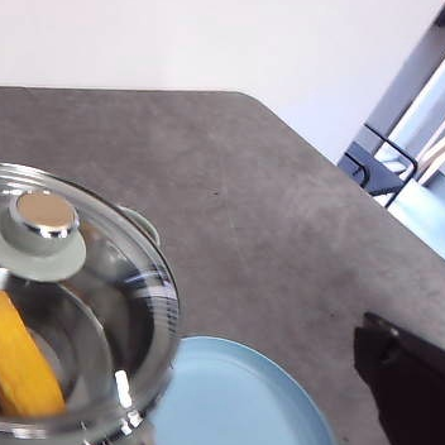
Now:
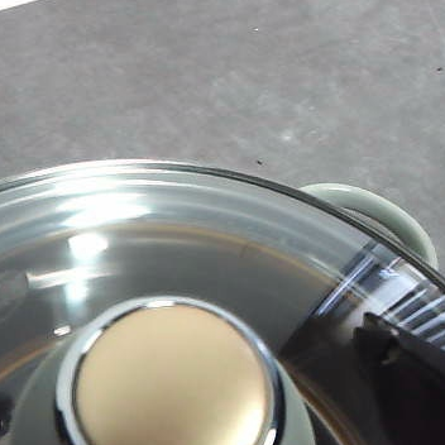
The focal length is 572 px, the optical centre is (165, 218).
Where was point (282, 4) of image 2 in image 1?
[133, 133]
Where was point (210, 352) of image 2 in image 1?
[55, 209]
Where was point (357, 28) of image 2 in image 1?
[175, 159]
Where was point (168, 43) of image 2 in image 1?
[55, 135]
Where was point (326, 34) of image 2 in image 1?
[156, 157]
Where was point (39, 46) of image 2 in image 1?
out of view
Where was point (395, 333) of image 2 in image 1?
on the gripper
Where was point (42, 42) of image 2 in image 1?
out of view
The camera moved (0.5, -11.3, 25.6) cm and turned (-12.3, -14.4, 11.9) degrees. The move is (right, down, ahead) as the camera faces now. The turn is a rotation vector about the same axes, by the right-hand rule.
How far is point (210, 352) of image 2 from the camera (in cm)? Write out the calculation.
In image 1: (55, 209)
Lens distortion: small
Corrected for the turn = (55, 209) rotated by (12.3, 14.4, -11.9) degrees = (186, 94)
Disparity in y = 94 − 352 = -258 px
Pixels from centre = 94 − 218 = -124 px
Depth = (focal length × move down − pixels from centre × move ahead) / disparity = (572 × (-11.3) − (-124) × 25.6) / (-258) = (-6463.6 − (-3174.4)) / (-258) = -3289.2 / (-258) = 12.7 cm
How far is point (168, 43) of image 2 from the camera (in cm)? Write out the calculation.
In image 1: (55, 135)
Lens distortion: small
Corrected for the turn = (55, 135) rotated by (12.3, 14.4, -11.9) degrees = (169, 18)
Disparity in y = 18 − 43 = -25 px
Pixels from centre = 18 − 218 = -200 px
Depth = (focal length × move down − pixels from centre × move ahead) / disparity = (572 × (-11.3) − (-200) × 25.6) / (-25) = (-6463.6 − (-5120)) / (-25) = -1343.6 / (-25) = 53.7 cm
